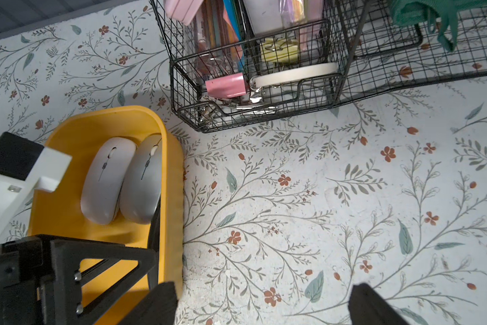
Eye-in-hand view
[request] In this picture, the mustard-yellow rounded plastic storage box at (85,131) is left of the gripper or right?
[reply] left
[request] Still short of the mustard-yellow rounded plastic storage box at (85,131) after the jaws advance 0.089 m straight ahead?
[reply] yes
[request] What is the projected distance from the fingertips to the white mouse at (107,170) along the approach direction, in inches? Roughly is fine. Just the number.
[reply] 8
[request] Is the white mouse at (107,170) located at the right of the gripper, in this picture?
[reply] no
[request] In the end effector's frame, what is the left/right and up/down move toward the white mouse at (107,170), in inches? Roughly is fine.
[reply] left by 8 / down by 2
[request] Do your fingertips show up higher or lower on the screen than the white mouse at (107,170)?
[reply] lower
